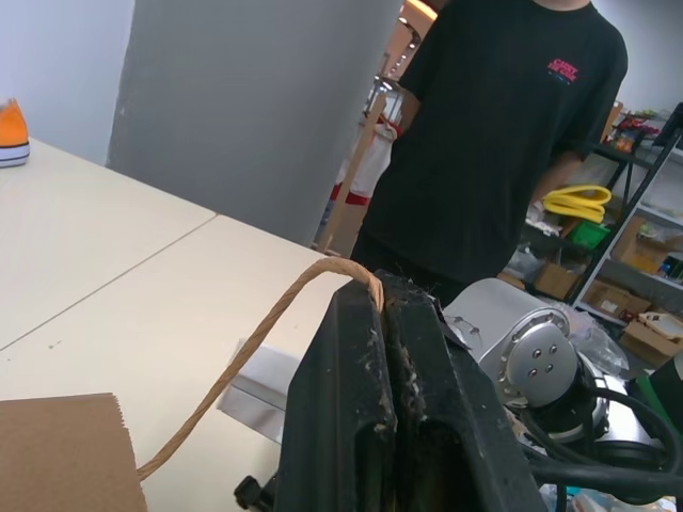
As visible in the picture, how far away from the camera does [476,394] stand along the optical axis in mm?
63

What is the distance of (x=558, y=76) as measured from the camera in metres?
0.834

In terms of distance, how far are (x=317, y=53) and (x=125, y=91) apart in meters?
0.417

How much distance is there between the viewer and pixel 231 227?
631mm

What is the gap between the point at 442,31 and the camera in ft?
2.845

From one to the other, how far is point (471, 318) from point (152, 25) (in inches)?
35.61

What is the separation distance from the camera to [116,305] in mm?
378

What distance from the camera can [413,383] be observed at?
2.37 inches

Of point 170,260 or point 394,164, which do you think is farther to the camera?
point 394,164

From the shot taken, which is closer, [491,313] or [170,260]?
[491,313]

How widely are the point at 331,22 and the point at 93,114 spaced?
53.0 cm

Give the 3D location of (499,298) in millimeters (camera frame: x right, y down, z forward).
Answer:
(89, 22, 236)

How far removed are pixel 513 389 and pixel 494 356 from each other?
0.080 feet

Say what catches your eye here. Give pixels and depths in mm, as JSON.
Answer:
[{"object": "person", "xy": [502, 140], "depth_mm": 866}]

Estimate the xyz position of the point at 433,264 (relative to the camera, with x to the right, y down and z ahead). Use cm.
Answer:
(20.4, 1.2, 92.9)

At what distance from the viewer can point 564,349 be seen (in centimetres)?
22.9

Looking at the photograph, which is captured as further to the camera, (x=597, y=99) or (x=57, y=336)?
(x=597, y=99)

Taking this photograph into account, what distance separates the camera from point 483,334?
0.721ft
